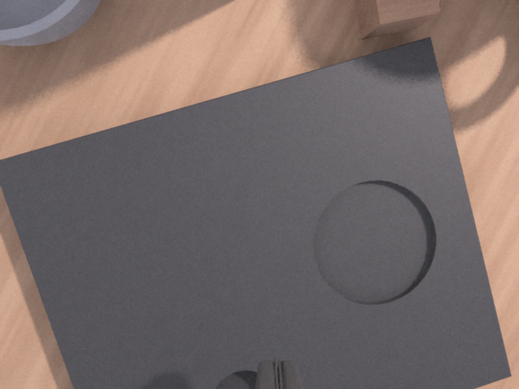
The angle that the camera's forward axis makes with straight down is 7 deg.
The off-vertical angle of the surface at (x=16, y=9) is 90 deg.
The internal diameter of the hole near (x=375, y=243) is 0.052 metres.
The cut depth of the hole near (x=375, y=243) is 0.003 metres.
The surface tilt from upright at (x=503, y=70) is 90 deg.
